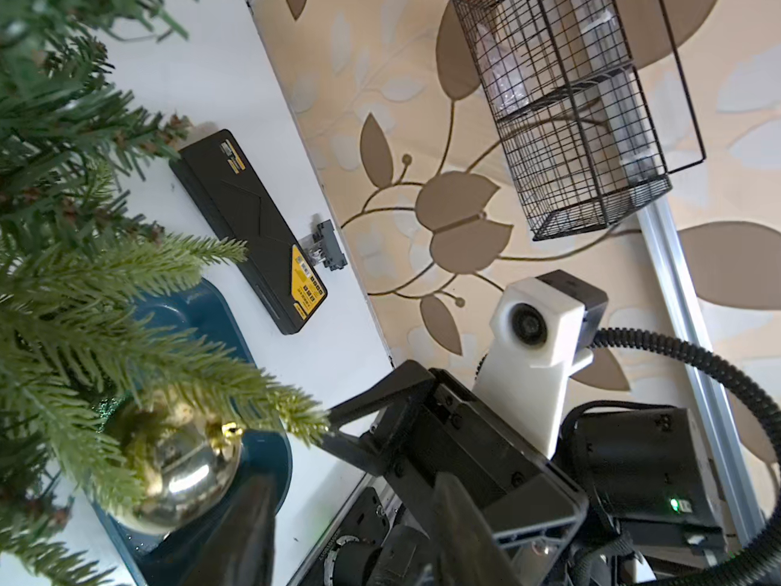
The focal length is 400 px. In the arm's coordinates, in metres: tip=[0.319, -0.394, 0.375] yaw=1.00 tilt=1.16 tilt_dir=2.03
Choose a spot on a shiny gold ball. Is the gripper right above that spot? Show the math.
Shiny gold ball: pixel (178, 471)
Where the gripper would land: (166, 487)
Error right in the image ≈ 0.003 m
Error up in the image ≈ 0.005 m
Image right, in the arm's axes = (cos(yaw), sin(yaw)) = (cos(1.00), sin(1.00)) = (0.540, 0.841)
Image up, in the arm's axes = (-sin(yaw), cos(yaw)) = (-0.841, 0.540)
Move = error right × image right + error up × image up = 0.003 × (0.540, 0.841) + 0.005 × (-0.841, 0.540) = (-0.003, 0.005) m
New position = tip + move = (0.319, -0.394) + (-0.003, 0.005) = (0.316, -0.389) m
Length of the move = √((-0.003)² + 0.005²) = 0.006 m
Lined up (within 0.02 m)? 0.006 < 0.02, so yes
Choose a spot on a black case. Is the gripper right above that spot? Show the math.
Black case: pixel (253, 226)
Where the gripper would land: (166, 487)
Error right in the image ≈ 0.167 m
Error up in the image ≈ 0.264 m
Image right, in the arm's axes = (cos(yaw), sin(yaw)) = (cos(1.00), sin(1.00)) = (0.540, 0.841)
Image up, in the arm's axes = (-sin(yaw), cos(yaw)) = (-0.841, 0.540)
Move = error right × image right + error up × image up = 0.167 × (0.540, 0.841) + 0.264 × (-0.841, 0.540) = (-0.132, 0.283) m
New position = tip + move = (0.319, -0.394) + (-0.132, 0.283) = (0.187, -0.111) m
Length of the move = √((-0.132)² + 0.283²) = 0.312 m
Lined up (within 0.02 m)? 0.312 ≥ 0.02, so no
